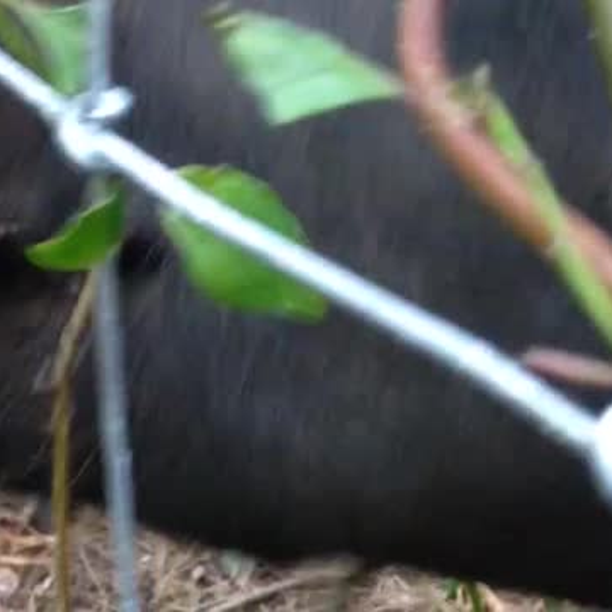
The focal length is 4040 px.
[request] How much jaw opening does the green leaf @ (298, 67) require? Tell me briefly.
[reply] About 14 mm, judging by the image.
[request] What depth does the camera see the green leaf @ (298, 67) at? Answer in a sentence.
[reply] It's about 569 mm away.
